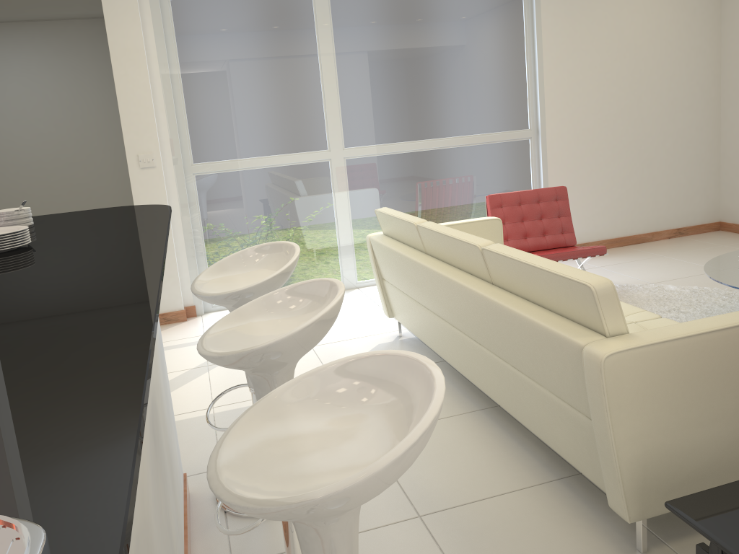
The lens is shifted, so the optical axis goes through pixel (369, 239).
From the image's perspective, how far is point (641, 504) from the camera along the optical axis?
201cm

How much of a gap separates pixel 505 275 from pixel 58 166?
308 inches

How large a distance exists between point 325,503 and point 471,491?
1756mm

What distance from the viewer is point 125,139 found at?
4981 millimetres

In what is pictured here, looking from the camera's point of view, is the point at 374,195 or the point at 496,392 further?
the point at 374,195

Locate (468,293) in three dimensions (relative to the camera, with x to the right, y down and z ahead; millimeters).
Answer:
(432, 238, 2783)

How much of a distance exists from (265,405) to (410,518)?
1.35 m

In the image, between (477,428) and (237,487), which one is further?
(477,428)

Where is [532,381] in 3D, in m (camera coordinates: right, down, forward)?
(0.63, 0.55, 2.46)

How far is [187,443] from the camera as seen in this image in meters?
3.16

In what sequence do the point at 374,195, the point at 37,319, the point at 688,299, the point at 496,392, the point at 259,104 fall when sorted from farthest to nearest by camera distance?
the point at 374,195, the point at 259,104, the point at 688,299, the point at 496,392, the point at 37,319

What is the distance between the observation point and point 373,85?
222 inches

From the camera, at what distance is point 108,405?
653 millimetres

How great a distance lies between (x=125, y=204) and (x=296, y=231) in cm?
440

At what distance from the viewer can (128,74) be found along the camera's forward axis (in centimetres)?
492

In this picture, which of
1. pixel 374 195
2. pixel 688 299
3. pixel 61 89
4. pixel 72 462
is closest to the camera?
pixel 72 462

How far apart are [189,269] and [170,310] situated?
0.37 metres

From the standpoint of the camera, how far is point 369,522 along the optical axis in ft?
7.87

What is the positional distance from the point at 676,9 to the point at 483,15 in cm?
207

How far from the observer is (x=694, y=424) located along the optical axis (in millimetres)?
2023

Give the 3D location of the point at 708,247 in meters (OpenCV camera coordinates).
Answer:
(3.25, 0.08, 6.14)

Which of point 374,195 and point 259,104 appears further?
point 374,195

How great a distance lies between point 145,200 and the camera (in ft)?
16.7
